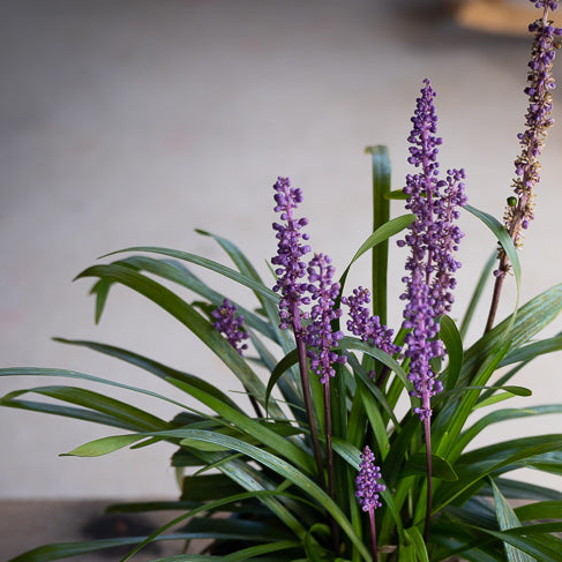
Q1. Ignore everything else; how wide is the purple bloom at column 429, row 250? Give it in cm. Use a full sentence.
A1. From the image, the width of the purple bloom at column 429, row 250 is estimated at 3.3 centimeters.

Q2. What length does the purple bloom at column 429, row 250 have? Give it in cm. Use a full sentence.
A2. The length of the purple bloom at column 429, row 250 is about 19.2 centimeters.

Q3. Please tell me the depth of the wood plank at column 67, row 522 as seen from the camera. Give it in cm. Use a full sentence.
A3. The range from the camera to the wood plank at column 67, row 522 is 121.8 centimeters.

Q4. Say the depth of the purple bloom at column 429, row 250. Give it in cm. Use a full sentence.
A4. The purple bloom at column 429, row 250 has a depth from the camera of 85.2 centimeters.

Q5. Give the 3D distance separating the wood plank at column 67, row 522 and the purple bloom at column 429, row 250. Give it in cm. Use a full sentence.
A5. The distance separating the wood plank at column 67, row 522 and the purple bloom at column 429, row 250 is roughly 49.4 centimeters.

